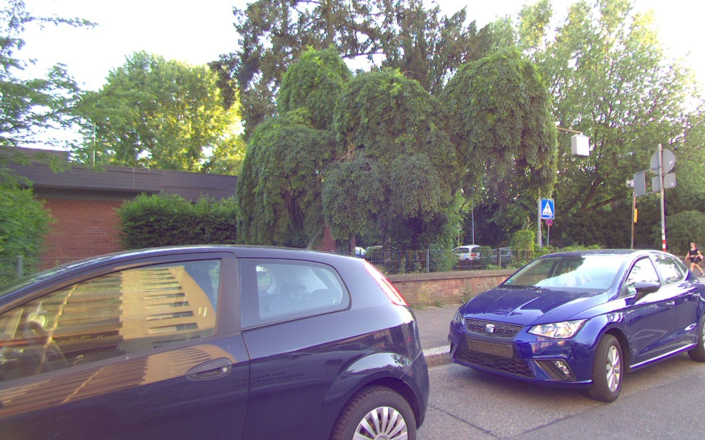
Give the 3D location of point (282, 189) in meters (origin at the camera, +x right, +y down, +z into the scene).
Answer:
(-1.67, -0.70, 9.96)

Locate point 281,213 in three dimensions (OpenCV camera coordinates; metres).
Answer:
(-1.69, -0.14, 9.92)

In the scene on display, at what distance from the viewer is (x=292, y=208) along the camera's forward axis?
1127 cm

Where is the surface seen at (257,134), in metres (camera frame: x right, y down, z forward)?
(-2.41, -2.10, 10.75)

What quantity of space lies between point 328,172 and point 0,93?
20.2 feet

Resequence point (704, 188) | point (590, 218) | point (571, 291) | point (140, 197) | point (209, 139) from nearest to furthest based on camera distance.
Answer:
point (571, 291)
point (140, 197)
point (590, 218)
point (704, 188)
point (209, 139)

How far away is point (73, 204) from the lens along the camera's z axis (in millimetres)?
14751

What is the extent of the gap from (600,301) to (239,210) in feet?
28.8

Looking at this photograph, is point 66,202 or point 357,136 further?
point 66,202

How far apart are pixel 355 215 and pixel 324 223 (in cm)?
73

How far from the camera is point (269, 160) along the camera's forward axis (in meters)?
9.66

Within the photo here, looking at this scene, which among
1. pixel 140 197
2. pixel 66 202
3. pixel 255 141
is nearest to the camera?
pixel 255 141

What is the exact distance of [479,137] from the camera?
896 cm

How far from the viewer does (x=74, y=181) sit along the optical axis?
1406 cm

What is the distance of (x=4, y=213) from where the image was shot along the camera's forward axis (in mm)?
6897

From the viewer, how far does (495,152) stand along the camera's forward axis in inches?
353

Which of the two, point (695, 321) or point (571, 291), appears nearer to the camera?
point (571, 291)

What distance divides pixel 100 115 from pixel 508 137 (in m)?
9.94

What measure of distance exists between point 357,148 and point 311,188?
146 cm

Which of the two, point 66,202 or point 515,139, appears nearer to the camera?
point 515,139

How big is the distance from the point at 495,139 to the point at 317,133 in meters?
4.05

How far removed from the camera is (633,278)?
14.3 ft

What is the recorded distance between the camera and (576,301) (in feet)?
13.1
